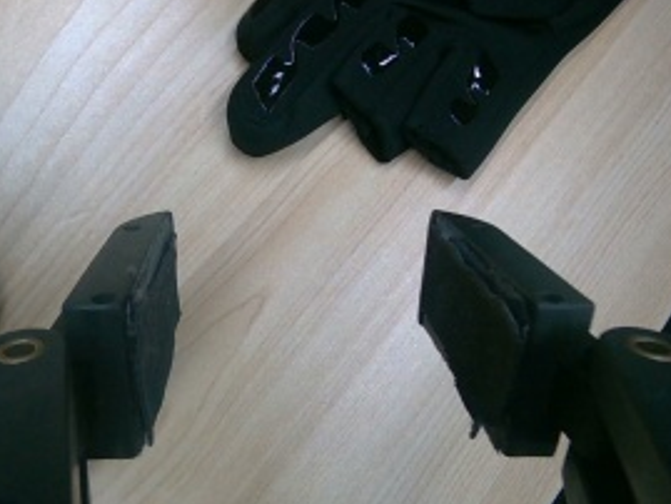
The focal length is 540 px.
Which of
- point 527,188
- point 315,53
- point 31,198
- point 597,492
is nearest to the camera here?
point 597,492

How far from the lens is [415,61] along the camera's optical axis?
19.8 cm

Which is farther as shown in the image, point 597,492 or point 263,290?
point 263,290

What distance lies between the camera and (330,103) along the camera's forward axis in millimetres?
190

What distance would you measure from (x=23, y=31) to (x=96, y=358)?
0.153m

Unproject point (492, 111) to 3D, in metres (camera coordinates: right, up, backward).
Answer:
(0.056, 0.051, -0.205)

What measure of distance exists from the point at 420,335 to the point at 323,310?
3.6 cm

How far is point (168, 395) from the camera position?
16.8 centimetres

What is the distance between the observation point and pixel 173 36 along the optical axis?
7.43 inches

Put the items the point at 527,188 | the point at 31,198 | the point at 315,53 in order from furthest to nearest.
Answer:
the point at 527,188 → the point at 315,53 → the point at 31,198

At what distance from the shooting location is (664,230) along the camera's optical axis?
0.230 m

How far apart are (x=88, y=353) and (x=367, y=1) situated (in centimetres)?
16.6

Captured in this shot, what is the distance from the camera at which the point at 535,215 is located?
0.708 feet

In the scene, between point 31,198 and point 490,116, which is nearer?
point 31,198

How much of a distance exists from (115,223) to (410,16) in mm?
127

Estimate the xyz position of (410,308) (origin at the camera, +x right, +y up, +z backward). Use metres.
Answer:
(0.026, -0.020, -0.196)

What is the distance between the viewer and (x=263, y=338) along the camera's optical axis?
17.9 cm

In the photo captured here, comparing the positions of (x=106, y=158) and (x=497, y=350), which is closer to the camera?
(x=497, y=350)

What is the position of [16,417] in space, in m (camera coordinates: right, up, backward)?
(-0.037, -0.019, -0.058)

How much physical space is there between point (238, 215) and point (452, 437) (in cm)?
10.7

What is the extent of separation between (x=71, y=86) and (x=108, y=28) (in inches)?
0.99

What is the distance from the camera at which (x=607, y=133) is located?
23.1cm

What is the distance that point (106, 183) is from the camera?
0.569 feet
